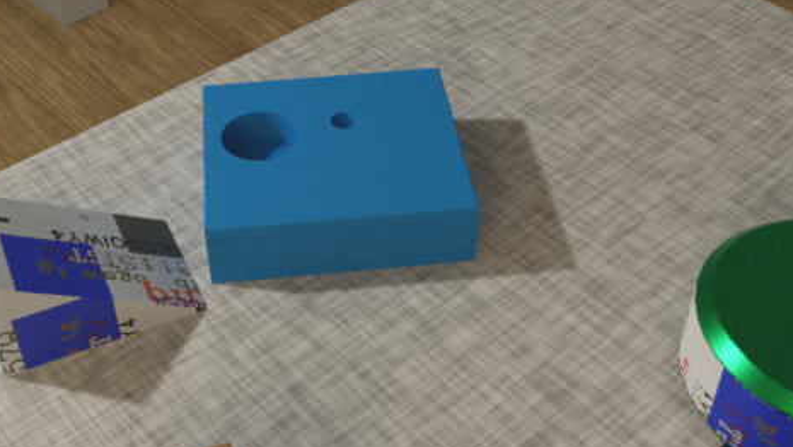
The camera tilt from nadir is 46°.
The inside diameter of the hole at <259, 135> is 2.8 cm.
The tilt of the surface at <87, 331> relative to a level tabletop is 90°.
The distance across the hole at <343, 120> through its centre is 1.0 cm.
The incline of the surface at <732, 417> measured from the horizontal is 90°.
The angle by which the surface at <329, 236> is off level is 90°.
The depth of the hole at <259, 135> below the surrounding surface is 1.3 cm.
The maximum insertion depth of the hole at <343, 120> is 0.4 cm.
